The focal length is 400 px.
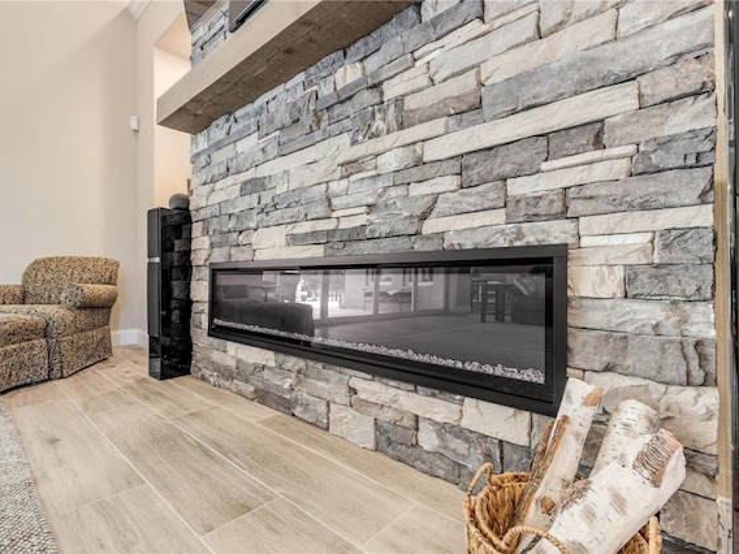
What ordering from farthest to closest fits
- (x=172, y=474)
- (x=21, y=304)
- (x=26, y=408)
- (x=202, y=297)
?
(x=21, y=304) → (x=202, y=297) → (x=26, y=408) → (x=172, y=474)

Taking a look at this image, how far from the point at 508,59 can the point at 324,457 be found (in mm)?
1470

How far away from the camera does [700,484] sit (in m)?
0.88

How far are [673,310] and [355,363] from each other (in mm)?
1033

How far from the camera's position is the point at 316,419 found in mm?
1763

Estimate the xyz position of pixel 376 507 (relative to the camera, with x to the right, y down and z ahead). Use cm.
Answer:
(2, 68, 117)

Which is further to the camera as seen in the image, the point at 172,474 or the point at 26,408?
the point at 26,408

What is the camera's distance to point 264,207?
2.08 metres

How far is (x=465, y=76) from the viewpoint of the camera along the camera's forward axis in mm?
1267

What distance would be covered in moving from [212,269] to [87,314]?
116 cm

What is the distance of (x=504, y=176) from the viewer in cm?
118

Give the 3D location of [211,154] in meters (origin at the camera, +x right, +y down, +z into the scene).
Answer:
(-0.98, -0.77, 2.51)

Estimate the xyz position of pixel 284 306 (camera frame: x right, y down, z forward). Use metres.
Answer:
(-0.41, 0.14, 1.96)

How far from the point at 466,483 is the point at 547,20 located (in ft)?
4.57

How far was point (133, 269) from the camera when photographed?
12.7ft

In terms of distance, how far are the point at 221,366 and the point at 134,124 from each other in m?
2.74

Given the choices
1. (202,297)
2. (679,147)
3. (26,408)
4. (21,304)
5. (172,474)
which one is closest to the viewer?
(679,147)

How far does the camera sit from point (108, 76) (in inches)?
145

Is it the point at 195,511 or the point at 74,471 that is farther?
the point at 74,471

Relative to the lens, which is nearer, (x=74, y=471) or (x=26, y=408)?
(x=74, y=471)

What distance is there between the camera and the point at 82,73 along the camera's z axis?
353 centimetres

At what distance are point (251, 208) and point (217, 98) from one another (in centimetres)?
59

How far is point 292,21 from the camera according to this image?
1.49 m
